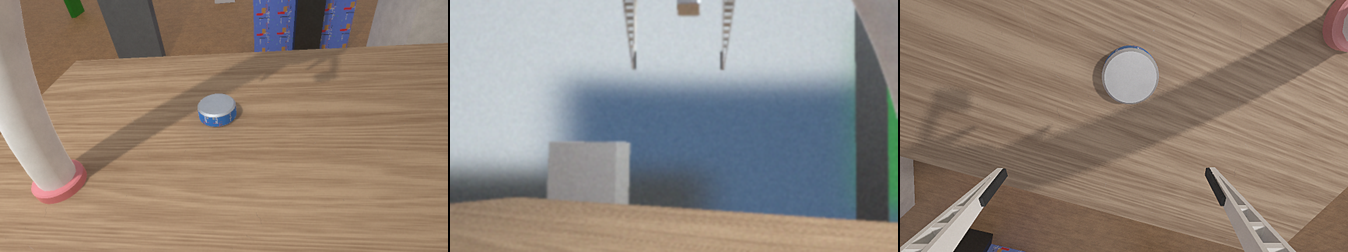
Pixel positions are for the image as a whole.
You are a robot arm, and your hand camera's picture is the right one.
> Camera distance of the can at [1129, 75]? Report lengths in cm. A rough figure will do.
33 cm
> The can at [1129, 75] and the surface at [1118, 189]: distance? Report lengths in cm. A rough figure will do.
26 cm
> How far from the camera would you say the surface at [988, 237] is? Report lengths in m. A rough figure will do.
1.40 m
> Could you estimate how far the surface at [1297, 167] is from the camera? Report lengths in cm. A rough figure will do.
45 cm
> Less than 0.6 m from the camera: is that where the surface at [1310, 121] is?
yes
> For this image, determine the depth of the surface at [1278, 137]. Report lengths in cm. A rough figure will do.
42 cm
